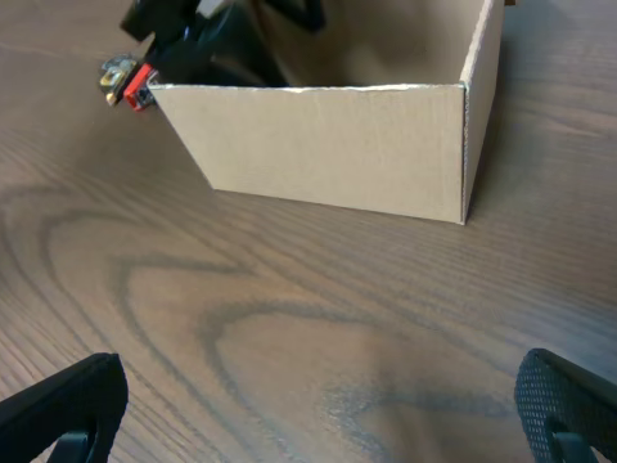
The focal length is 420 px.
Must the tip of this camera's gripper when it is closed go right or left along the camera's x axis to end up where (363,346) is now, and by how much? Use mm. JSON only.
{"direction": "right", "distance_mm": 28}

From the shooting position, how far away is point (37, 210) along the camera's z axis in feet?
1.254

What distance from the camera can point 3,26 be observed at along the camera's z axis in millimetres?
780

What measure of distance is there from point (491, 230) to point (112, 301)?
0.253m

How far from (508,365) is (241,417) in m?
0.136

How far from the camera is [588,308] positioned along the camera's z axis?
20.4 centimetres

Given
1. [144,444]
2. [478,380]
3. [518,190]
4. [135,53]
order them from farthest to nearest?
1. [135,53]
2. [518,190]
3. [144,444]
4. [478,380]

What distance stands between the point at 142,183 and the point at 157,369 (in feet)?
0.590

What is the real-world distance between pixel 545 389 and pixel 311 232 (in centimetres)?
20.6

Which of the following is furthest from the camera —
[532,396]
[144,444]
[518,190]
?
[518,190]

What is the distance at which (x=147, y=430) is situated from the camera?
0.743 ft

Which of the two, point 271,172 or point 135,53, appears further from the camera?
point 135,53

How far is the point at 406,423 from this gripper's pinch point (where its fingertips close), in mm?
122

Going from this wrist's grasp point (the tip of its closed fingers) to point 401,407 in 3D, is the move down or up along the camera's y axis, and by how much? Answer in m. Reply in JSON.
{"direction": "down", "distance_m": 0.050}

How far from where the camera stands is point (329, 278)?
10.03 inches

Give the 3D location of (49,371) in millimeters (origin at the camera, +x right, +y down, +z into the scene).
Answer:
(-166, 89, 268)

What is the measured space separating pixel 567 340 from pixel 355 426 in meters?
0.110

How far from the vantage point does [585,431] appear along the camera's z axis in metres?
0.070

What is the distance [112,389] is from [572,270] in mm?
222

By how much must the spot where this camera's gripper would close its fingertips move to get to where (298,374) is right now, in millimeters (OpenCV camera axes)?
(-7, 42, 128)

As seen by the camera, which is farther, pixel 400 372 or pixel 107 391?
pixel 400 372

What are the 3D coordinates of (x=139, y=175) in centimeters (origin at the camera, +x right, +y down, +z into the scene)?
(-15.0, -5.0, 37.3)

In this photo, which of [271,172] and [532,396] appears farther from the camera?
[271,172]

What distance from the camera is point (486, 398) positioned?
192mm

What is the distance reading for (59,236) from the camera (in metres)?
0.350

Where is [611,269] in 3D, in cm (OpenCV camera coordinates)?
(15.8, 2.0, 21.2)

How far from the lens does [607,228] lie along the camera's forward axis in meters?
0.227
